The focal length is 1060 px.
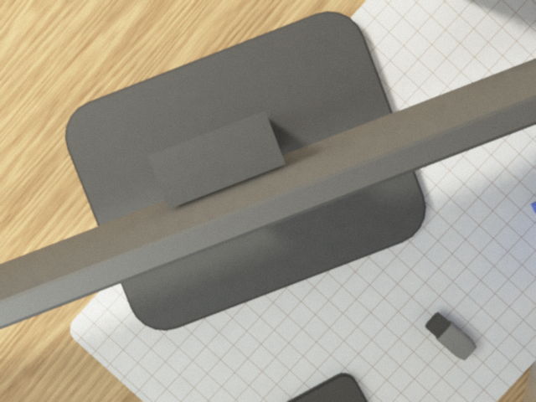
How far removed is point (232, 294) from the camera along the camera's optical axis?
74.0 centimetres

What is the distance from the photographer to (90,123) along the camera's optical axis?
0.73 m

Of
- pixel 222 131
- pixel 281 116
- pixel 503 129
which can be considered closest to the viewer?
pixel 503 129

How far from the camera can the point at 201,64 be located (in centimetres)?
72.9

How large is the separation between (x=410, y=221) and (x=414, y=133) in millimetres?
395

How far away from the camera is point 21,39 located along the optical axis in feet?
2.43

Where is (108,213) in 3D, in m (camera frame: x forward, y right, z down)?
(0.737, -0.111, 0.009)

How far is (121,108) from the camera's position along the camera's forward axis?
28.80 inches

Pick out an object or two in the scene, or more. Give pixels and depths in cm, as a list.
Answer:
- monitor (303, 107): 73.1 cm

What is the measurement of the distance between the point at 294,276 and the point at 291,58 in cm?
15.2

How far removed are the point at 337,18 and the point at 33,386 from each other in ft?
1.11

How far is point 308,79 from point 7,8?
21.5cm

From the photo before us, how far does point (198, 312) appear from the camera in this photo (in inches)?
29.18

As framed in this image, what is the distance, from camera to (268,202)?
0.30 m

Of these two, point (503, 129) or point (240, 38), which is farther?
point (240, 38)

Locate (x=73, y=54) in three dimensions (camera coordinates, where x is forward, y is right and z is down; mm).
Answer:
(740, -136, -102)

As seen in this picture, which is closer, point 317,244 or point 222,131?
point 222,131

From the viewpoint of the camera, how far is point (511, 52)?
738 millimetres
